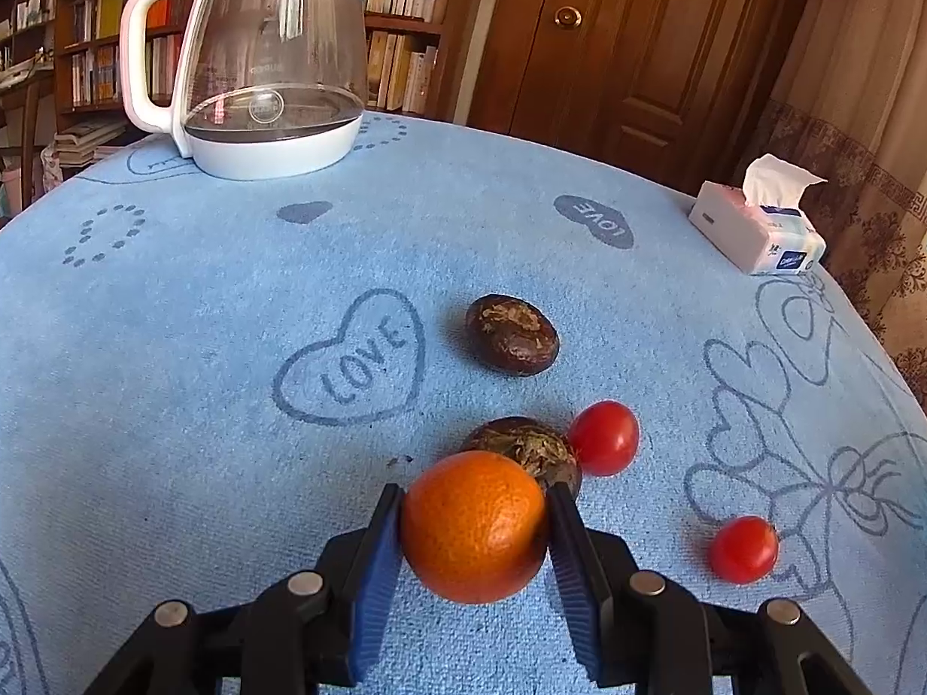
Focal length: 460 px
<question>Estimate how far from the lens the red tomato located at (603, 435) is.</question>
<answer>161 mm.</answer>
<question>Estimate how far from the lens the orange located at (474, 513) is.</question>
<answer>99 mm.</answer>
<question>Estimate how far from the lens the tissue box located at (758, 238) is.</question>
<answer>327 mm.</answer>
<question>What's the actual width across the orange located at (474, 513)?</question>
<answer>34 mm.</answer>
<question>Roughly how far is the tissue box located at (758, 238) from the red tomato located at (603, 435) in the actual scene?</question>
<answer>291 mm.</answer>
